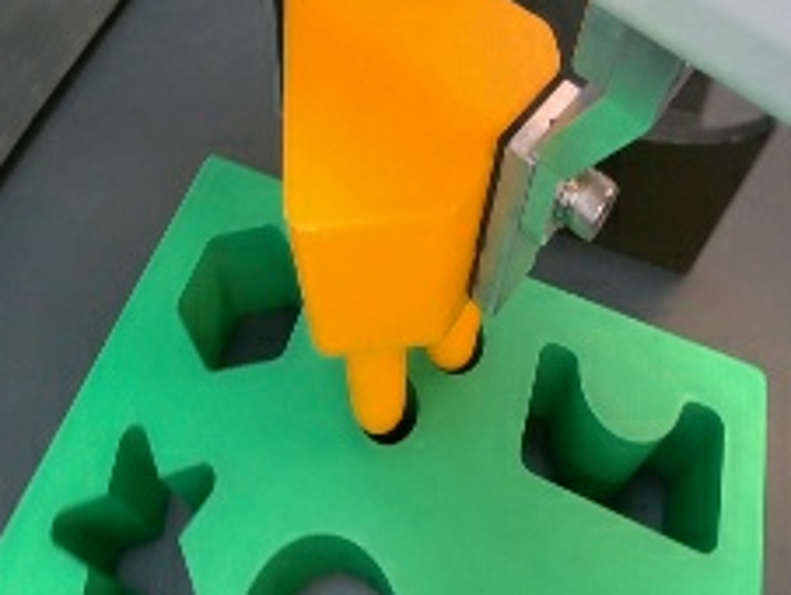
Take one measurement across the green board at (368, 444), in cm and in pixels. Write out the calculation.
Actual span ~ 24.5 cm
Edges: (54, 444), (761, 444)
Span in the image = 761 - 54 = 707 px
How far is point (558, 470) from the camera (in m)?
0.229
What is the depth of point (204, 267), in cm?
23.3
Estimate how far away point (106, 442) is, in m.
0.197
